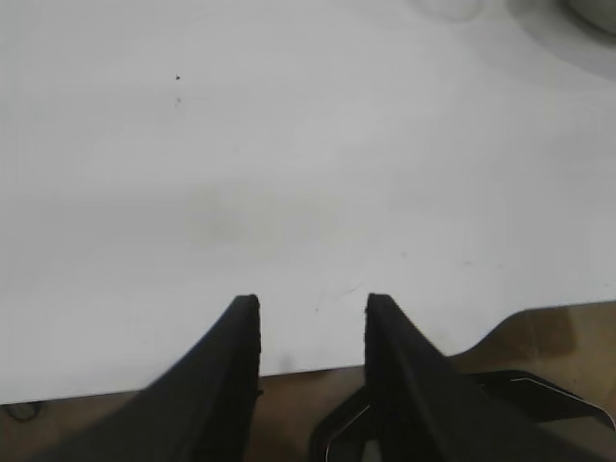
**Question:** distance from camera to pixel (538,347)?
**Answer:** 101.0 cm.

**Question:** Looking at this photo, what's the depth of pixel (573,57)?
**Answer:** Its depth is about 39.1 cm.

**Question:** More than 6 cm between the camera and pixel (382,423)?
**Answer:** Yep.

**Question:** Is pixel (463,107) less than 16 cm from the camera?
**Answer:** Nope.

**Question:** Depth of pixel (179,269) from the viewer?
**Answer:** 32.8 cm.

